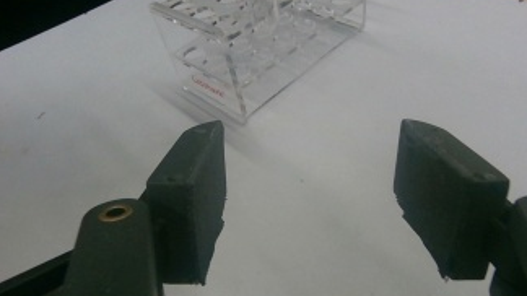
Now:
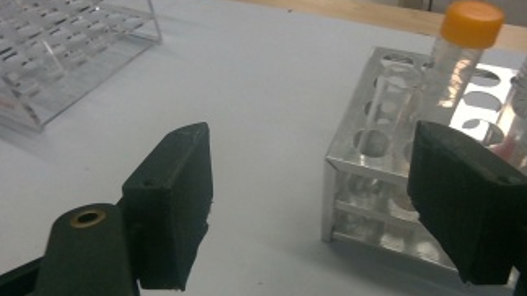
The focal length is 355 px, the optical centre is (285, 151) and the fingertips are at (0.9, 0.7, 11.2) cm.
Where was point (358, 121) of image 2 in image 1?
out of view
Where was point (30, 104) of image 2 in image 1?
[241, 93]
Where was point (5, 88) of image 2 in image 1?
[218, 73]
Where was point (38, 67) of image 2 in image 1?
[253, 53]
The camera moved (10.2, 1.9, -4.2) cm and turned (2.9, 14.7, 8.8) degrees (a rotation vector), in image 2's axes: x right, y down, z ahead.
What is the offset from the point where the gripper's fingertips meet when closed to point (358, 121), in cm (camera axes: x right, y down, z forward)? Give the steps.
Match in image 1: out of view, so can't triangulate
Estimated depth: about 17.3 cm
Right of the camera = (x - centre x) * depth / focal length = (358 - 285) * 17.3 / 355 = 3.6 cm
Down from the camera = (y - centre y) * depth / focal length = (121 - 151) * 17.3 / 355 = -1.5 cm
Offset = (right, down, depth) - fingertips = (3.6, -1.5, 17.3) - (0.9, 0.7, 11.2) = (2.7, -2.2, 6.1) cm
Would the fingertips close on that exact spot? no
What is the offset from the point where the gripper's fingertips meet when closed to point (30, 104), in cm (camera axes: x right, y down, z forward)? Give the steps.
Match in image 1: (241, 93)
Lens distortion: small
With the camera's turn undone = (241, 93) rotated by (-2.9, -14.7, -8.8) degrees = (136, 123)
Parallax in x = 136 - 30 = 106 px
Pixels from centre = 136 - 285 = -149 px
Depth = (focal length * move right - pixels from centre * move ahead) / parallax = (355 * 10.2 - (-149) * (-4.2)) / 106 = (3621 - 625.8) / 106 = 2995.2 / 106 = 28.3 cm
Right of the camera: about -20.7 cm
Down from the camera: about -3.7 cm
Offset = (right, down, depth) - fingertips = (-20.7, -3.7, 28.3) - (0.9, 0.7, 11.2) = (-21.6, -4.4, 17.1) cm
Would the fingertips close on that exact spot? no
